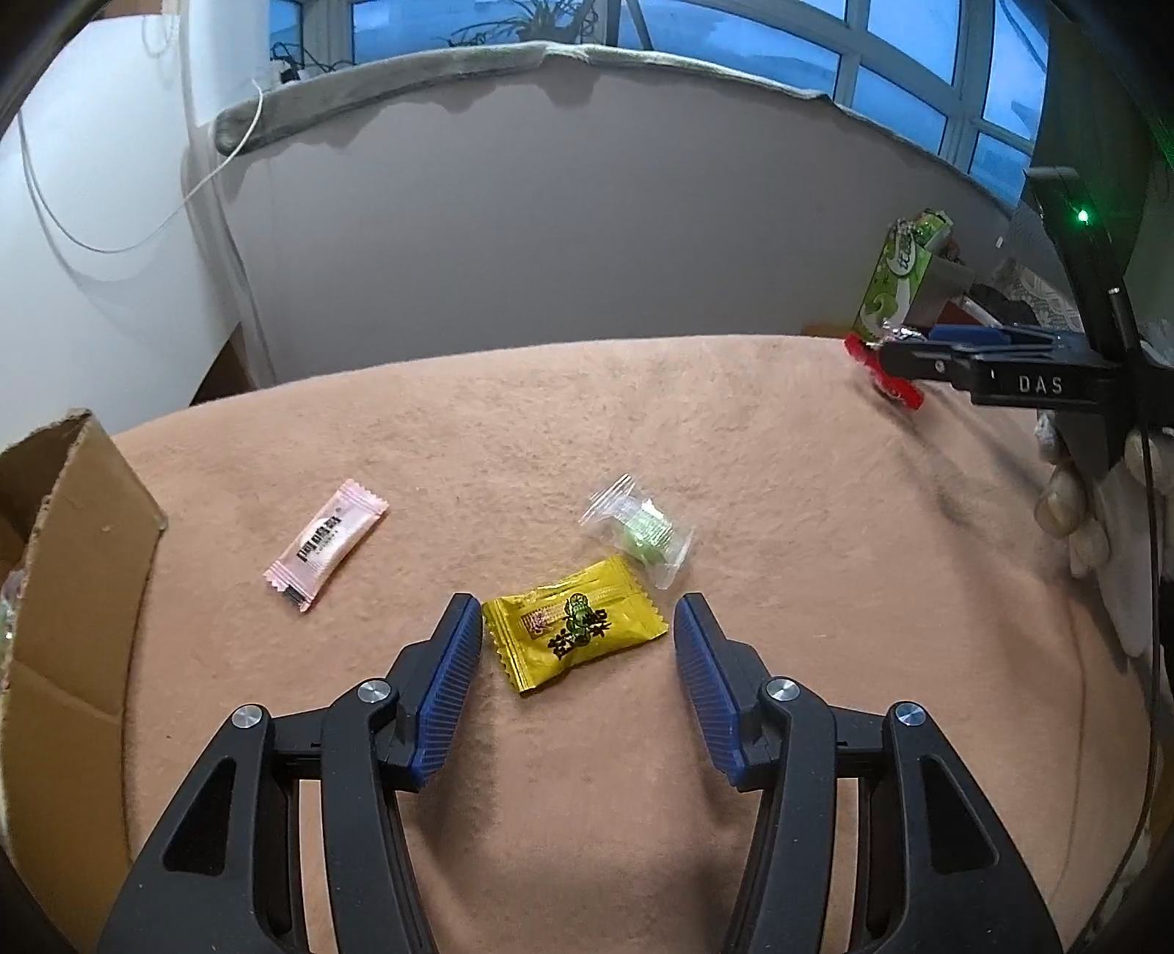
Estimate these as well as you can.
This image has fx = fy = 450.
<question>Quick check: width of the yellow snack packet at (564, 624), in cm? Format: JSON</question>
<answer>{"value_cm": 2.4}</answer>
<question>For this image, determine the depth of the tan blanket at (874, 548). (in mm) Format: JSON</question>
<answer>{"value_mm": 148}</answer>
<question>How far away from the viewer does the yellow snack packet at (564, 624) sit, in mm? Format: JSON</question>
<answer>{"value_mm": 119}</answer>
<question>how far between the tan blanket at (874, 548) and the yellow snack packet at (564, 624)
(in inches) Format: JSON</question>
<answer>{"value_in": 4.9}</answer>
